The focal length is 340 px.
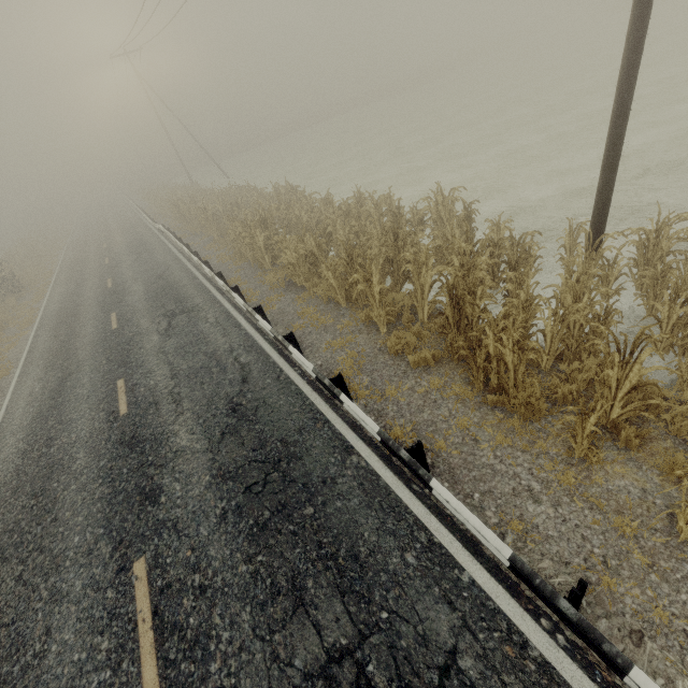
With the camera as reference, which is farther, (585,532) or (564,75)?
(564,75)

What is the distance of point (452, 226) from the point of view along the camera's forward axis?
8555 mm

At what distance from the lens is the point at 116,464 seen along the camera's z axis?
6922 millimetres

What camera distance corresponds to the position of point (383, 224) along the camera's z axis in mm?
10227

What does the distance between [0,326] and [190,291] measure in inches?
499

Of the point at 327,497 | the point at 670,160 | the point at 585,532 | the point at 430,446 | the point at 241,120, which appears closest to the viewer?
the point at 585,532

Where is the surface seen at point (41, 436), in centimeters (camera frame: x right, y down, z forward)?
(-757, 233, 860)

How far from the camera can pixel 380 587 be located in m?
4.04

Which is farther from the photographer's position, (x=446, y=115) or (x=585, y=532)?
(x=446, y=115)

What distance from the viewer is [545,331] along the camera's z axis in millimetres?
5672

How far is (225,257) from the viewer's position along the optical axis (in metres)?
16.0

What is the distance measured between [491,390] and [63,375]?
12.5 metres

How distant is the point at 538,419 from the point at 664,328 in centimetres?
265

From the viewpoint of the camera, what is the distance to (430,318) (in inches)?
319

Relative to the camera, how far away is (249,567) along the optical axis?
4.61 metres

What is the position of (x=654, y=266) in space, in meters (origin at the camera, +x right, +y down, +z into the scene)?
(5.88, -1.48, 6.53)

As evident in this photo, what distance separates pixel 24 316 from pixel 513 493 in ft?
80.1

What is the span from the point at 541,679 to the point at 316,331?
724cm

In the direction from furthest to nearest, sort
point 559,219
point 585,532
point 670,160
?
point 670,160 > point 559,219 > point 585,532

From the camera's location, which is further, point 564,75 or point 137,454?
point 564,75

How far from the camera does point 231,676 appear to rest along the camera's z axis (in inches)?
148
